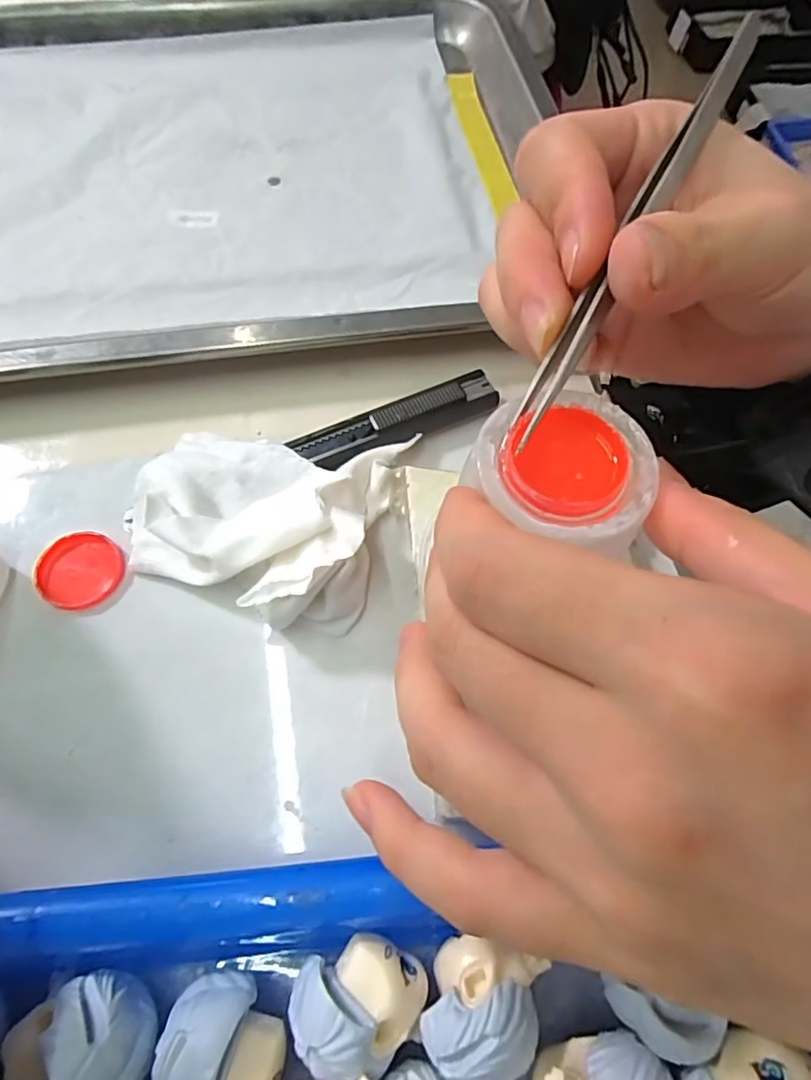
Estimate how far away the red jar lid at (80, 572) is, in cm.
18.1
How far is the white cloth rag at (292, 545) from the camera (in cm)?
17.9
